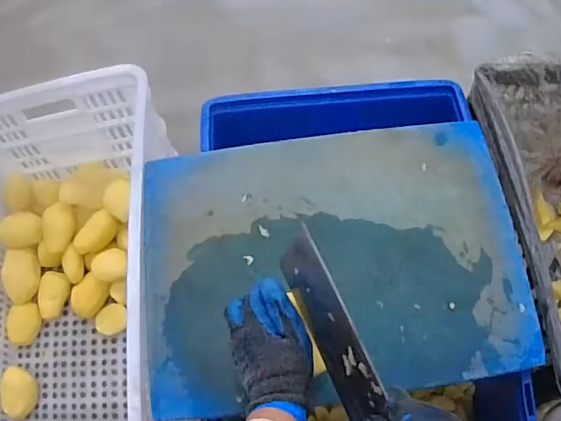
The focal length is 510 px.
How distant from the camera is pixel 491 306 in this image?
0.552m

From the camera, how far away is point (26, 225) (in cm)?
85.0

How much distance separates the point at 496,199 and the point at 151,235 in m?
0.442

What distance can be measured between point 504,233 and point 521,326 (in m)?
0.121

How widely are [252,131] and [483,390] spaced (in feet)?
1.707

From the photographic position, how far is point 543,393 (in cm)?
69.1

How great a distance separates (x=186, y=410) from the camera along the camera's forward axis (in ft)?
1.727

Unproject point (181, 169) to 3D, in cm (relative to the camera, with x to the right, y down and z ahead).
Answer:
(-13.1, -5.5, 66.3)

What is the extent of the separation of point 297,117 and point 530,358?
1.514 feet

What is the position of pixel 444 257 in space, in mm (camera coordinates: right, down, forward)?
(198, 54, 586)

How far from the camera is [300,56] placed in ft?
3.808

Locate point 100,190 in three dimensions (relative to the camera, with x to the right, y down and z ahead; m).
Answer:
(-0.345, -0.043, 0.928)

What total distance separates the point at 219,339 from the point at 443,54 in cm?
91.1

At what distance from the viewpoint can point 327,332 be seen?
1.492 ft

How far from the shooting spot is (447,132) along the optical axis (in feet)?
2.193

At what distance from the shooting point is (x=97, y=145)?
890 millimetres

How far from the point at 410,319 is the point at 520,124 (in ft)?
1.308

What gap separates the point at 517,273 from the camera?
56.9 centimetres
